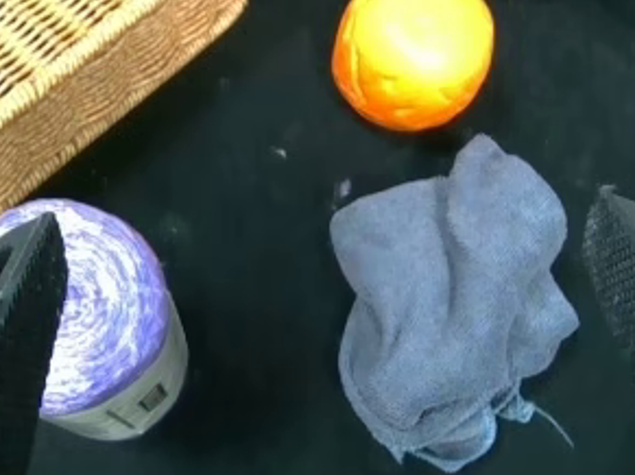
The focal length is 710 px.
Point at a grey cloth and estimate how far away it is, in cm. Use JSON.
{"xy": [448, 242], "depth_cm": 27.9}
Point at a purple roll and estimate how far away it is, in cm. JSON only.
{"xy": [114, 382], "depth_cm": 19.6}
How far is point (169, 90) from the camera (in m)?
0.345
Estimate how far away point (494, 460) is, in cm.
30.0
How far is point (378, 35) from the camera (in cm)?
29.4
